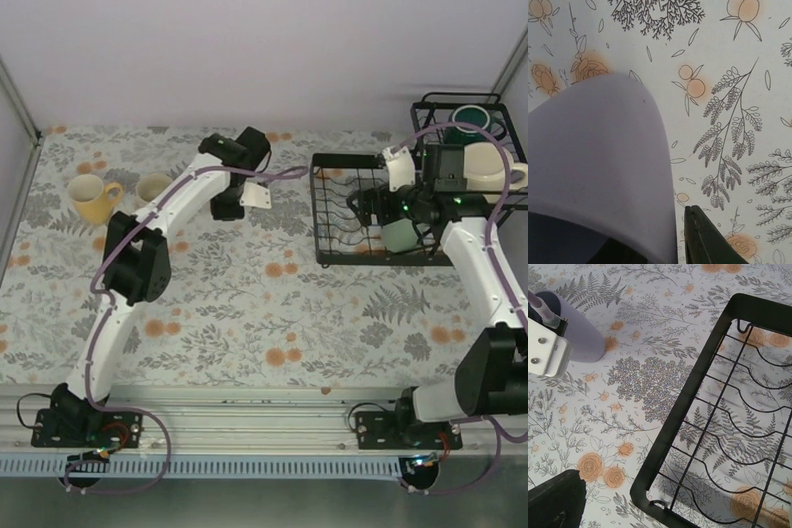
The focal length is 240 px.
closer one (the point at (780,447), the point at (736,333)): the point at (780,447)
the point at (680,370) camera range: 36.4 centimeters
distance from camera to the point at (769,420): 29.8 centimeters
